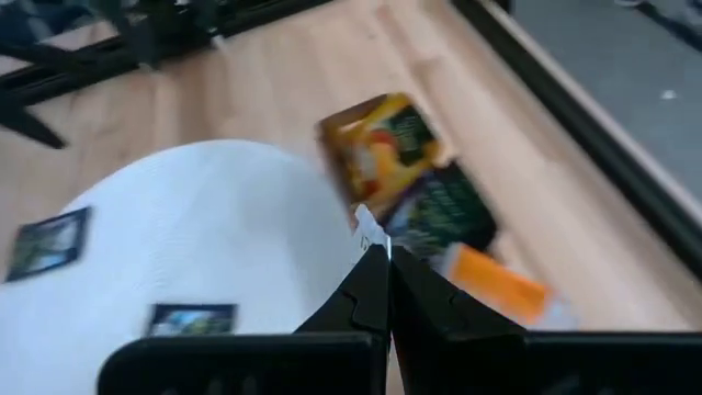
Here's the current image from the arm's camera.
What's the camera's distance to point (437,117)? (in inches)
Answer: ~14.1 in
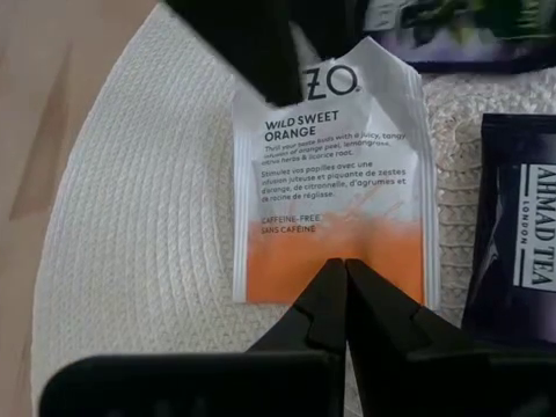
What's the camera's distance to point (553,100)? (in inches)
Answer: ~3.7 in
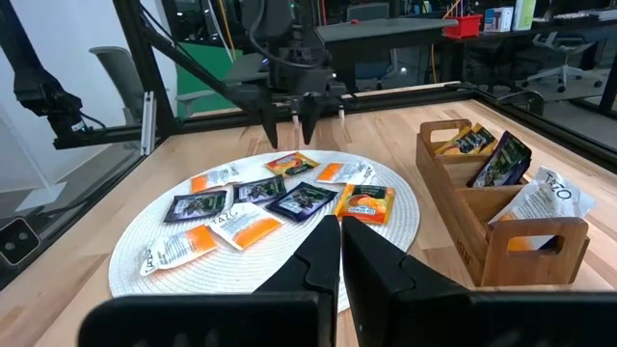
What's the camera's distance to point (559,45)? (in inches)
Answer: ~122.3 in
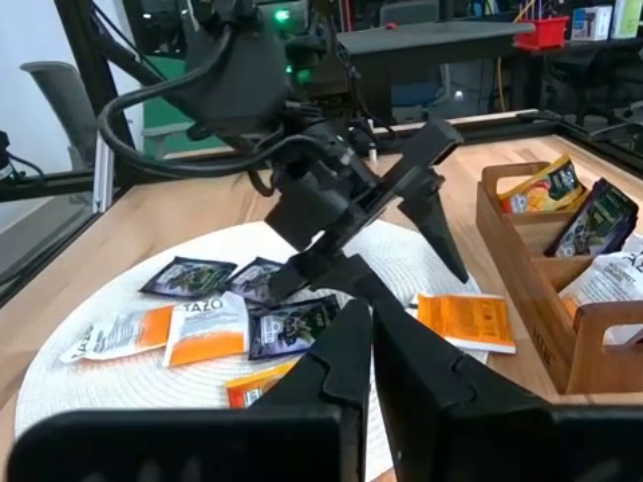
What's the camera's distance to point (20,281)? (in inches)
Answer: ~19.2 in
